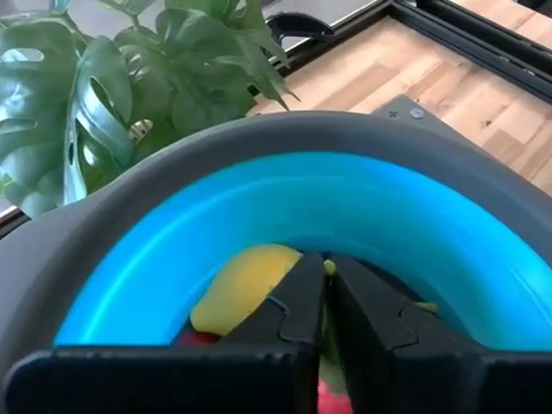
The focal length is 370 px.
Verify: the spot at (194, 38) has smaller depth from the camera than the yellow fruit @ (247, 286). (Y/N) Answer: N.
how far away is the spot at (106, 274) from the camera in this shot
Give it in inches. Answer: Estimated at 5.5 in.
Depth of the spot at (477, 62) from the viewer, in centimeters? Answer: Maybe 51.3 cm.
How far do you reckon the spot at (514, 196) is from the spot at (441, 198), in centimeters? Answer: They're about 2.7 cm apart.
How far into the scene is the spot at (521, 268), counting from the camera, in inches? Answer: Its depth is about 5.4 in.
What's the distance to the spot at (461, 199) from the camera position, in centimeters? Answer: 15.0 cm from the camera.
